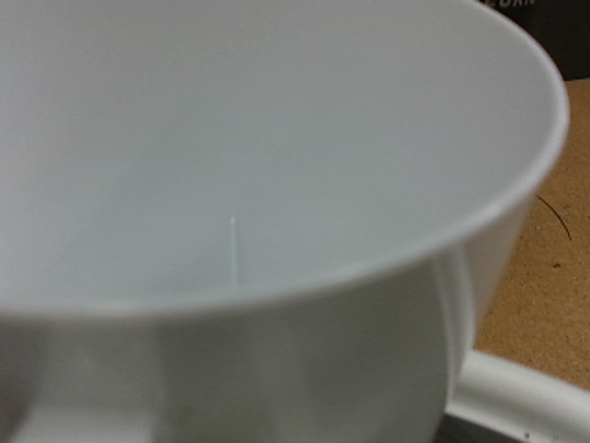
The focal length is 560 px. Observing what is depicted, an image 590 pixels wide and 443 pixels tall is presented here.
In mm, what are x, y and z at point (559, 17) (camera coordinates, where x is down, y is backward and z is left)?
(-308, -861, -387)

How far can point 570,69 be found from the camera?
3.096 ft

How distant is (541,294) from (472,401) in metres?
0.363

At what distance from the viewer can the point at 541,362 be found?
0.414 m

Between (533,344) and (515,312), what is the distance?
0.034 metres

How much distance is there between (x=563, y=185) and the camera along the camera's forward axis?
64.6cm

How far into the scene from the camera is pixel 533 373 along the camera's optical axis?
5.96 inches

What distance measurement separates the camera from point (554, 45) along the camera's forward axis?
0.890 metres

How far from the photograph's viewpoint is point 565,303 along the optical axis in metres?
0.471

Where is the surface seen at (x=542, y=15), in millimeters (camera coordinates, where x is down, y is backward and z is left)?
(-304, -843, -354)

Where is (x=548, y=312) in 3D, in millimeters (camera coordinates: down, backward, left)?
(74, -461, -198)

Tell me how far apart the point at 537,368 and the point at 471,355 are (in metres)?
0.288

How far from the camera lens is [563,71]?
3.075 ft

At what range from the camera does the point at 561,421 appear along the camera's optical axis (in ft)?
0.473

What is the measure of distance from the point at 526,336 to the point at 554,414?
31.2cm

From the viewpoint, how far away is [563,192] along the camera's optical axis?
63.1 cm

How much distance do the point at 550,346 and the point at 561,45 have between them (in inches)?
25.12
